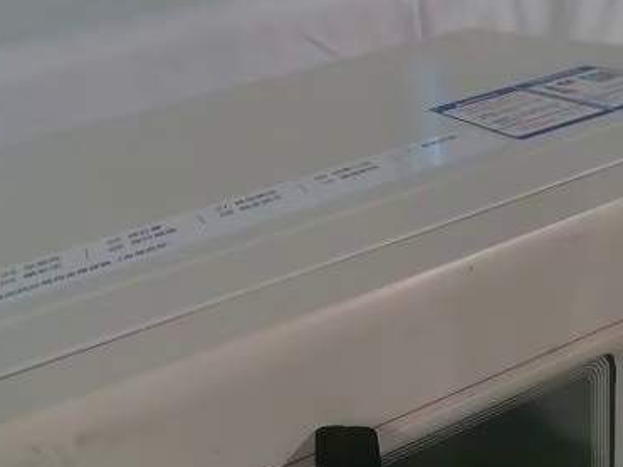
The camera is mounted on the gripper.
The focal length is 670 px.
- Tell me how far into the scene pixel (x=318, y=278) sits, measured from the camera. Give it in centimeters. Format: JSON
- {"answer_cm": 17.9}
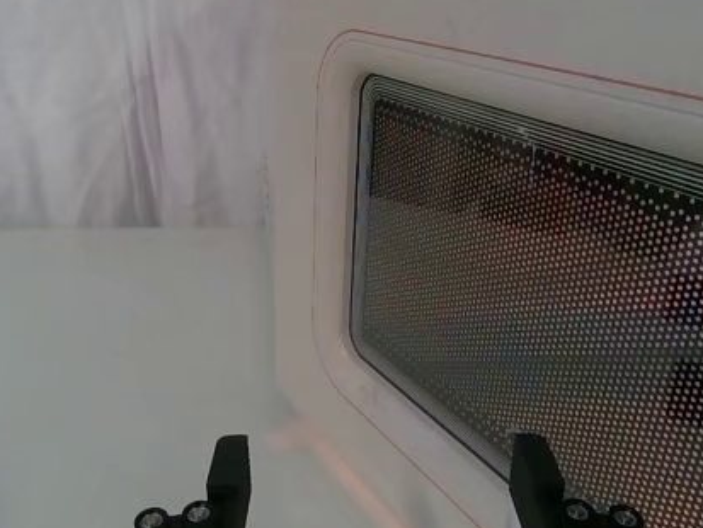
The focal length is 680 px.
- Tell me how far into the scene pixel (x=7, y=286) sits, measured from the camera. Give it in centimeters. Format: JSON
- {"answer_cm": 51.5}
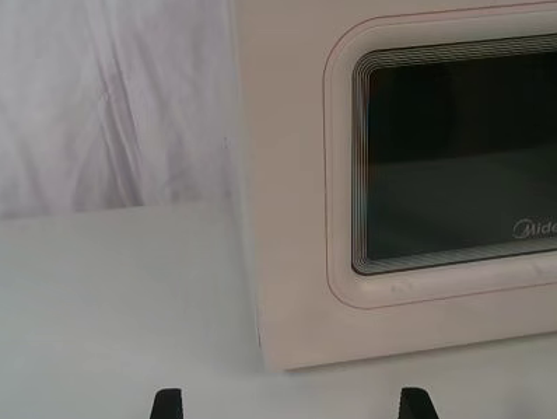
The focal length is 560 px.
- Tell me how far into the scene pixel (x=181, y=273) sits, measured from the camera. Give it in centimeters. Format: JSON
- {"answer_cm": 47.5}
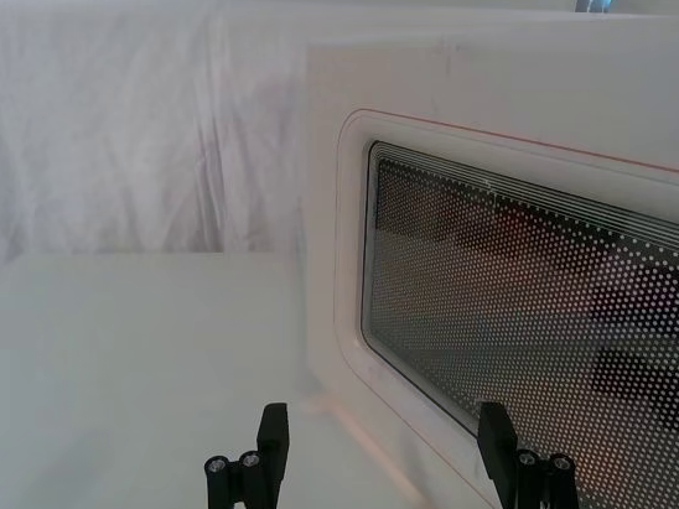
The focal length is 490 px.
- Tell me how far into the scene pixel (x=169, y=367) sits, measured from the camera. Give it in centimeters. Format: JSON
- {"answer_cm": 41.0}
